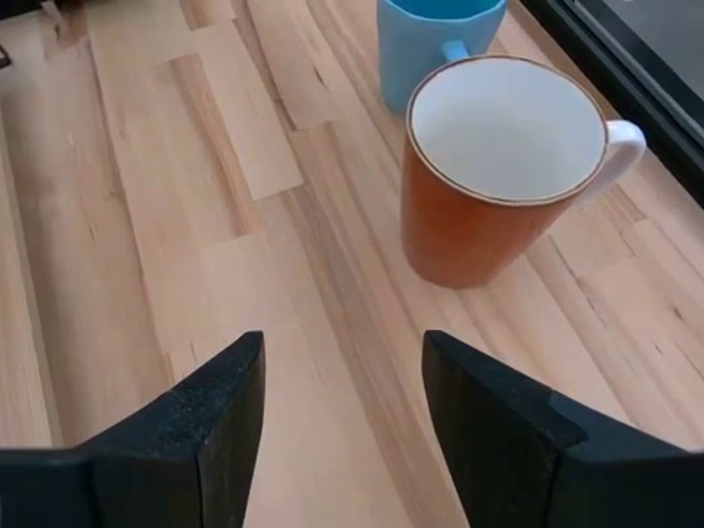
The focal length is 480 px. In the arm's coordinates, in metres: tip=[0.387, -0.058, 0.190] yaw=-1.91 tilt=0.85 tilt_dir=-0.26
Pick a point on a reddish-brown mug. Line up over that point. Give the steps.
Reddish-brown mug: at (511, 138)
Where the gripper would land: (356, 452)
Offset right in the picture ≈ 0.081 m
Offset up in the picture ≈ 0.127 m
Picture right, in the arm's axes = (cos(yaw), sin(yaw)) = (cos(-1.91), sin(-1.91)) = (-0.333, -0.943)
Picture up, in the arm's axes = (-sin(yaw), cos(yaw)) = (0.943, -0.333)
Move = offset right · picture right + offset up · picture up = 0.081 · (-0.333, -0.943) + 0.127 · (0.943, -0.333) = (0.093, -0.119) m
Target = tip + move = (0.387, -0.058) + (0.093, -0.119) = (0.480, -0.177) m
Length of the move = √(0.093² + (-0.119)²) = 0.151 m
Lined up already (within 0.02 m)? 0.151 ≥ 0.02, so no
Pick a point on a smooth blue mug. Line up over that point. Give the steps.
Smooth blue mug: at (436, 31)
Where the gripper would land: (356, 452)
Offset right in the picture ≈ 0.061 m
Offset up in the picture ≈ 0.238 m
Picture right, in the arm's axes = (cos(yaw), sin(yaw)) = (cos(-1.91), sin(-1.91)) = (-0.333, -0.943)
Picture up, in the arm's axes = (-sin(yaw), cos(yaw)) = (0.943, -0.333)
Move = offset right · picture right + offset up · picture up = 0.061 · (-0.333, -0.943) + 0.238 · (0.943, -0.333) = (0.204, -0.137) m
Target = tip + move = (0.387, -0.058) + (0.204, -0.137) = (0.591, -0.195) m
Length of the move = √(0.204² + (-0.137)²) = 0.246 m
Lined up already (within 0.02 m)? 0.246 ≥ 0.02, so no
